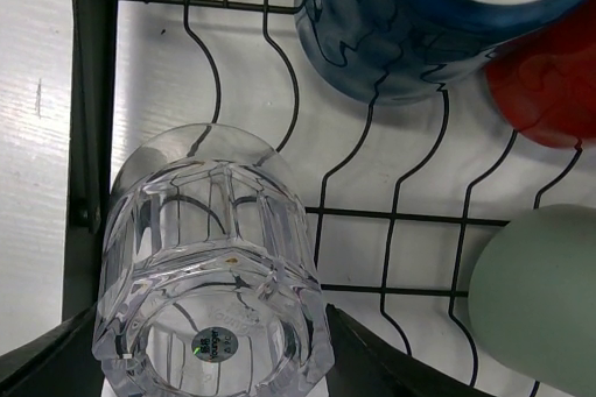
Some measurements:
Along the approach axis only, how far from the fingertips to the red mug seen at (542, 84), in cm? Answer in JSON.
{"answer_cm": 9.4}

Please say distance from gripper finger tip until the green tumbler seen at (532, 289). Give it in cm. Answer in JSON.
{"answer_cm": 13.6}

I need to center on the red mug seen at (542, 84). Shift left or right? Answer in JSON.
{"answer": "right"}

